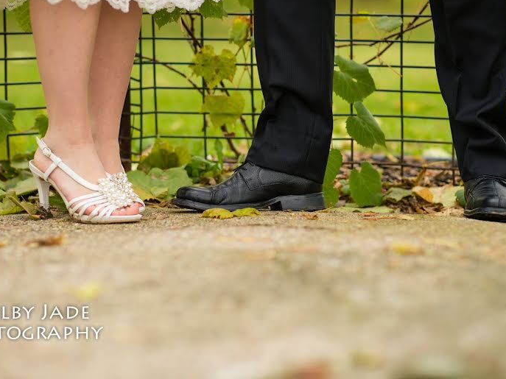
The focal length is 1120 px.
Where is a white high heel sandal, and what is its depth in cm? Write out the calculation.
Location: (81, 203)
Edges: (29, 166), (138, 219)
Size in pixels = sqrt((138 - 29)**2 + (219 - 166)**2) = 121 px
Actual size ~ 22.0 cm
Depth = focal length * actual size / size in pixels = 1120 * 22.0 / 121 = 203.6 cm
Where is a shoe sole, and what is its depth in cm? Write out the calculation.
Location: (273, 204)
Edges: (173, 204), (325, 202)
Size in pixels = sqrt((325 - 173)**2 + (204 - 202)**2) = 152 px
Actual size ~ 29.6 cm
Depth = focal length * actual size / size in pixels = 1120 * 29.6 / 152 = 218.1 cm
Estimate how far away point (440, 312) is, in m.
1.48
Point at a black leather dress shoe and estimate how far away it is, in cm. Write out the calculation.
Location: (254, 191)
Edges: (171, 200), (320, 190)
Size in pixels = sqrt((320 - 171)**2 + (200 - 190)**2) = 149 px
Actual size ~ 29.0 cm
Depth = focal length * actual size / size in pixels = 1120 * 29.0 / 149 = 218.0 cm
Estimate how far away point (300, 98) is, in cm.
217.4
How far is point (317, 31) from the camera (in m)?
2.17
